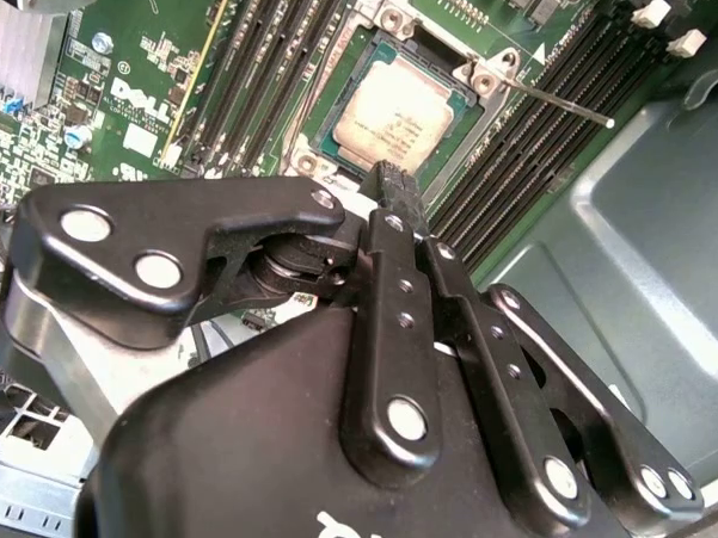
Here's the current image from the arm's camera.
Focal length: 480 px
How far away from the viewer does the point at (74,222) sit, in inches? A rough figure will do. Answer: It's 3 in away.
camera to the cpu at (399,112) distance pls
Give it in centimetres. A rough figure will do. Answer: Roughly 21 cm from the viewpoint.
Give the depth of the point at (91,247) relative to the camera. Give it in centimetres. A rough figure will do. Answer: Roughly 7 cm.
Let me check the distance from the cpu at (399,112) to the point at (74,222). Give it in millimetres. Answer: 161 mm or so.
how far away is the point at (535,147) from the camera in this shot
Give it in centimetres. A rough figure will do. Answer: 22 cm from the camera.
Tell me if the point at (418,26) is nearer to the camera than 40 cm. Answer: yes
